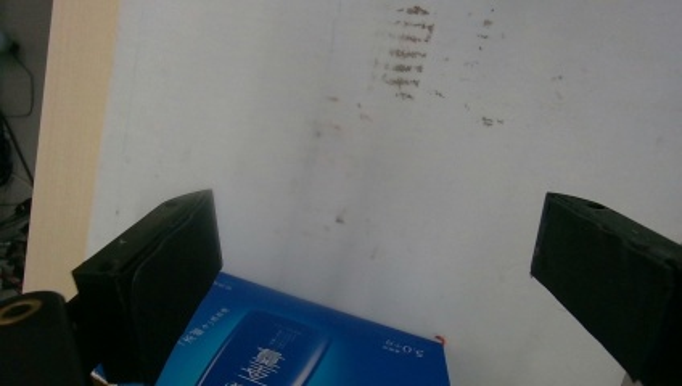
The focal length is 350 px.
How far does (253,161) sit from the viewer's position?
31.0cm

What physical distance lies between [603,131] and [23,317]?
1.081ft

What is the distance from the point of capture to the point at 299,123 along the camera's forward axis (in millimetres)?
299

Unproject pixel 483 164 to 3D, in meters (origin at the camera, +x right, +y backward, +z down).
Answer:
(0.113, -0.278, -0.023)

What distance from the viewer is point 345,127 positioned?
29.3cm

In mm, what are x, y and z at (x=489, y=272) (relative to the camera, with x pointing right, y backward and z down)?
(122, -287, 65)

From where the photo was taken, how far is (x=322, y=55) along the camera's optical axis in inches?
11.39

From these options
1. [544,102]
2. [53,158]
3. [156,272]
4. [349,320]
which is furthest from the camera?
[53,158]

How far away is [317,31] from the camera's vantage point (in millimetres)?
288

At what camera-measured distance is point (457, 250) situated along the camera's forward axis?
0.947ft

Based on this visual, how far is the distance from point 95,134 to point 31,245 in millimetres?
152

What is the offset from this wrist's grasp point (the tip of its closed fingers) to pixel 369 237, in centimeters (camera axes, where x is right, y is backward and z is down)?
(1.4, -18.6, 3.0)

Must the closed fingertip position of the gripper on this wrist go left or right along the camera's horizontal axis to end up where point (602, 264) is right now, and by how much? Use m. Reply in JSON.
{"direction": "right", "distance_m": 0.043}

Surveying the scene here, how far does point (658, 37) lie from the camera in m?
0.249

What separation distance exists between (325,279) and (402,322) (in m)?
0.077

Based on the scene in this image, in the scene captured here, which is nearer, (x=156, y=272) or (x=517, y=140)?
(x=156, y=272)

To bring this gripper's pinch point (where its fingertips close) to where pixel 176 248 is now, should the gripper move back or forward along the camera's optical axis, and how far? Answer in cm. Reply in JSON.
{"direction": "back", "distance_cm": 4.2}

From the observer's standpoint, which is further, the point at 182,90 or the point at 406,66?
the point at 182,90

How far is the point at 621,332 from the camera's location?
0.066 meters

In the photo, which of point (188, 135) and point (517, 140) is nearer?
point (517, 140)

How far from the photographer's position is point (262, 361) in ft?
0.720

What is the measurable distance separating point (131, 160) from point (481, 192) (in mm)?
318

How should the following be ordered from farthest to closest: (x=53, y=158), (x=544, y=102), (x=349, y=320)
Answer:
(x=53, y=158), (x=349, y=320), (x=544, y=102)

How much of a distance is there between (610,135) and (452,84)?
0.405 ft

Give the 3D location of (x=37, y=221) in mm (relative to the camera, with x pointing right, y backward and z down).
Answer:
(-331, -377, 30)

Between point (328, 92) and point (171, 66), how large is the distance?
0.484ft

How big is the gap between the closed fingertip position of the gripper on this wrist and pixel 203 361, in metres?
0.161
